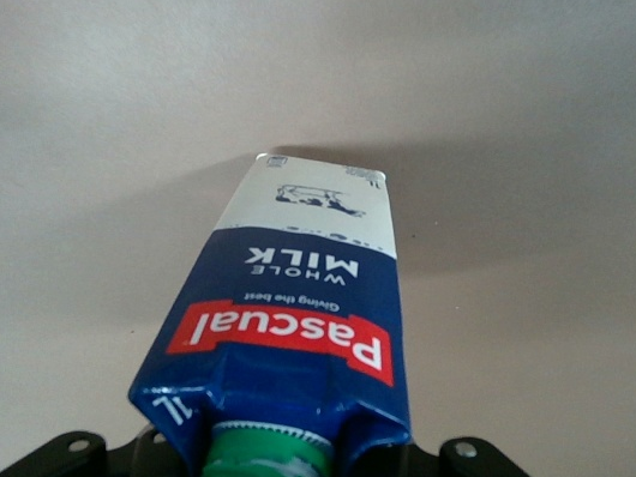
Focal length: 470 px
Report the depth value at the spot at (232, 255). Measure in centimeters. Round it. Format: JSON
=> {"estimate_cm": 14}
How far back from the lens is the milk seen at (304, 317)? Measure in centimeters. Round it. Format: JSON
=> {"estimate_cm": 12}
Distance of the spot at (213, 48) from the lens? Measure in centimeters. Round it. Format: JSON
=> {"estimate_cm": 26}
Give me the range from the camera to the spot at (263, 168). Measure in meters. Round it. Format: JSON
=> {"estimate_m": 0.21}
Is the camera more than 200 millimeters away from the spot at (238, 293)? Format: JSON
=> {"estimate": false}
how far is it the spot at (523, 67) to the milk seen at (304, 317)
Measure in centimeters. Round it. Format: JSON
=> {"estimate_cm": 22}
